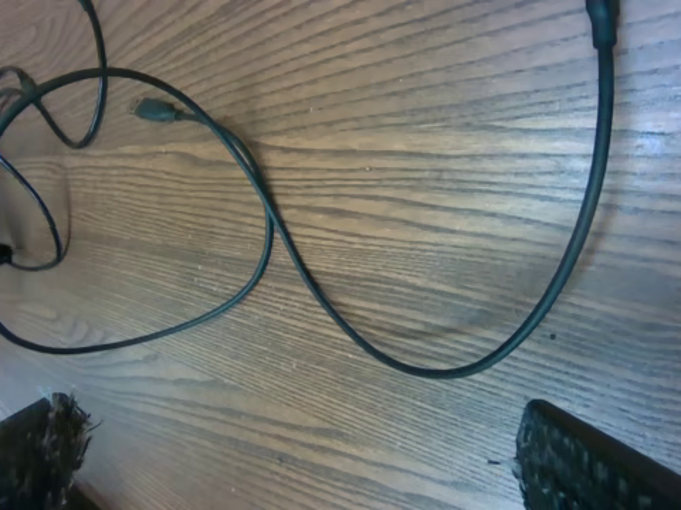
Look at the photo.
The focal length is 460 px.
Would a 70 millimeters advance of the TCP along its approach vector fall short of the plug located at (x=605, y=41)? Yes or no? yes
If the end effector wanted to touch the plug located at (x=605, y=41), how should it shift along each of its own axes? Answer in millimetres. right by 102 / up by 72 / forward by 102
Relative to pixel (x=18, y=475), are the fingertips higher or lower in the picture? higher
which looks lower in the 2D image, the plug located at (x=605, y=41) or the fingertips the fingertips
